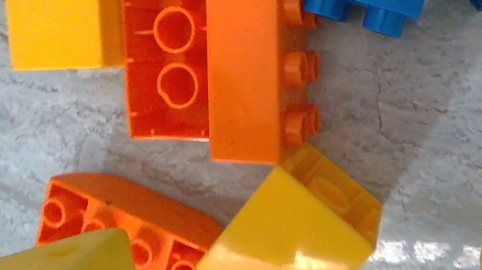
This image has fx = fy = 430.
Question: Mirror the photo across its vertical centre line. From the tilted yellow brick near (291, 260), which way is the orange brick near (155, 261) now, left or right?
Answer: right

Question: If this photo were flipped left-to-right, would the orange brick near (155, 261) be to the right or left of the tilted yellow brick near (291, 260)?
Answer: right

